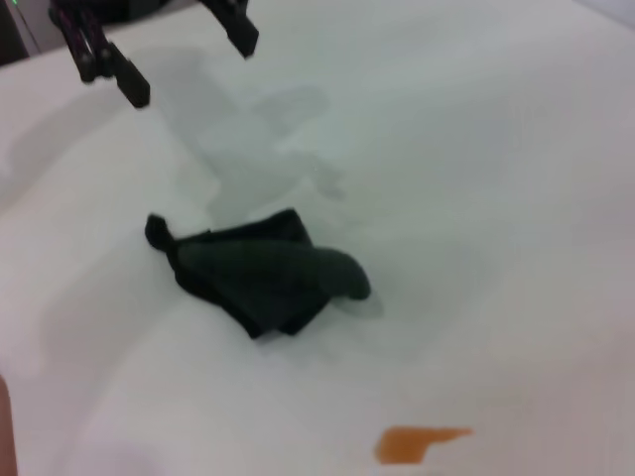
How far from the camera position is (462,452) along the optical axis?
0.294m

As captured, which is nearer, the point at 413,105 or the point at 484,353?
the point at 484,353

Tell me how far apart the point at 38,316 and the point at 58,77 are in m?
0.313

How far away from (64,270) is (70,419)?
4.71 inches

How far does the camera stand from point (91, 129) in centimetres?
53.4

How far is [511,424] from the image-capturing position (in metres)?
0.301

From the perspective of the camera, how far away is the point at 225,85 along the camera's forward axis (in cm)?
56.0

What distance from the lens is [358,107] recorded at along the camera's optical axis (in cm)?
51.0

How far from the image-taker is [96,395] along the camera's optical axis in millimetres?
341

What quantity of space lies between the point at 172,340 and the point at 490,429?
0.187 m

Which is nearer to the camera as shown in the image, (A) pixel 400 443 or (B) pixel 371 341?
(A) pixel 400 443

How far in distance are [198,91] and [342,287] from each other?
0.298 meters

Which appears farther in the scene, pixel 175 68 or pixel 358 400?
pixel 175 68

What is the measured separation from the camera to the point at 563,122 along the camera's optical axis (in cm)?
46.5

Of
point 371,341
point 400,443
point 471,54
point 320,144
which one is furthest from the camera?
point 471,54

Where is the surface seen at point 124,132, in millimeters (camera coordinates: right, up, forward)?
(-173, 94, 524)

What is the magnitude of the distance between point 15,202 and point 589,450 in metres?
0.430

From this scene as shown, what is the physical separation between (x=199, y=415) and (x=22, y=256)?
0.198 meters

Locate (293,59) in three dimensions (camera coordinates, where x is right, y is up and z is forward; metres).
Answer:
(-0.029, 0.174, 0.579)

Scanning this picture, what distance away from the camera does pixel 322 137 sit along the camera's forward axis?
0.487 m

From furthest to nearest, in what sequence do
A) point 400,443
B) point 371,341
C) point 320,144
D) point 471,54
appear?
point 471,54 → point 320,144 → point 371,341 → point 400,443

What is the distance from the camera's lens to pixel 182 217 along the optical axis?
43.8 cm

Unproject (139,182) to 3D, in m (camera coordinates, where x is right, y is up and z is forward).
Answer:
(-0.144, 0.045, 0.473)
